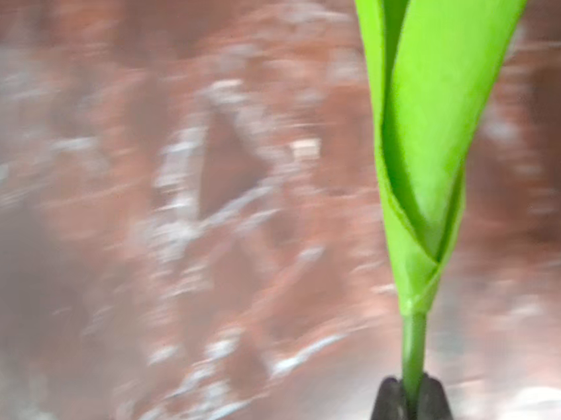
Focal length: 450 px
[request] Measure how much further back the surface at (x=262, y=108) is relative to the surface at (x=519, y=370).
a. 4.4 cm
b. 8.9 cm
[reply] a
[request] Measure how much further back the surface at (x=320, y=231) is relative to the surface at (x=541, y=119).
a. 9.5 cm
b. 5.3 cm
c. 2.9 cm
[reply] b
[request] Measure how much further back the surface at (x=183, y=274) is relative to the surface at (x=336, y=6).
a. 1.9 cm
b. 2.9 cm
c. 4.4 cm
d. 6.6 cm
[reply] d
